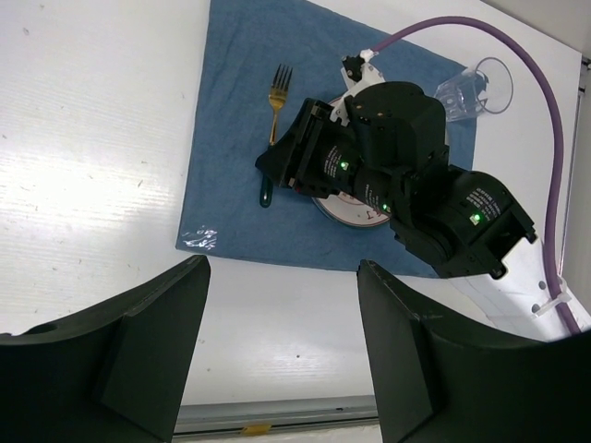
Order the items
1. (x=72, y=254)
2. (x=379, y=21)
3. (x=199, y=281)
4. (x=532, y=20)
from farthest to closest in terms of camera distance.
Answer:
1. (x=532, y=20)
2. (x=379, y=21)
3. (x=72, y=254)
4. (x=199, y=281)

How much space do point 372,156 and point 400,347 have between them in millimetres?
234

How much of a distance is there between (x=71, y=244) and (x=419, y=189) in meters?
0.376

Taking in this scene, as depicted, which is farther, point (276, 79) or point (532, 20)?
point (532, 20)

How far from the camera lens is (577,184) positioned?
762 mm

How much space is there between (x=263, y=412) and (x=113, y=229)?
0.317 meters

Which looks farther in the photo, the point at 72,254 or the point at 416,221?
the point at 72,254

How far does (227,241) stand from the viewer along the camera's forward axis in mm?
469

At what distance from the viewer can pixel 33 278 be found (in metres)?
0.395

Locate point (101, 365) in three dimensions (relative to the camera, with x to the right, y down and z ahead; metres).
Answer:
(-0.038, 0.027, 0.070)

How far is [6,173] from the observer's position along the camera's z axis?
1.256 feet

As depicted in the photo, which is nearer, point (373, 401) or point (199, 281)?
point (199, 281)

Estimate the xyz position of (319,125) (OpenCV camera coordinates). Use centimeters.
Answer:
(2.4, -10.3, 37.5)

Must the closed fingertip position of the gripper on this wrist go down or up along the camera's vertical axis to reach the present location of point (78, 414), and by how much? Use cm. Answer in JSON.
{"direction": "down", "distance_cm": 1.9}

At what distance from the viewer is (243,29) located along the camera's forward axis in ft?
1.535

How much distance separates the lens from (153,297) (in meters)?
0.098

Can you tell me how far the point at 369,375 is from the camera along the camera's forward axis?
1.865ft

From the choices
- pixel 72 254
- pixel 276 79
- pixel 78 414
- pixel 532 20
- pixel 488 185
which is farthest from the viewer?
pixel 532 20

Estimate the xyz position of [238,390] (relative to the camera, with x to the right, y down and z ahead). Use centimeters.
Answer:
(-7.7, 22.5, 48.9)

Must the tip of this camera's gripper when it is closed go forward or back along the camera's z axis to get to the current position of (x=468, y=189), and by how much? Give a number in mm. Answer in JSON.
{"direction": "forward", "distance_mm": 143}

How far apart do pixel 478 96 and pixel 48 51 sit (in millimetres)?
572

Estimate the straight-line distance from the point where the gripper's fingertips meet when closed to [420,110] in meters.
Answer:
0.183

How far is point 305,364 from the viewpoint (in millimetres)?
526

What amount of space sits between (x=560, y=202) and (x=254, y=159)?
655 millimetres

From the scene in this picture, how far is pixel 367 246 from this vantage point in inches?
21.60

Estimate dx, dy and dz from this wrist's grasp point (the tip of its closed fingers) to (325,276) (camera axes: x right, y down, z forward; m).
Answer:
(0.050, 0.059, 0.383)

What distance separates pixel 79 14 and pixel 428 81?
496 mm
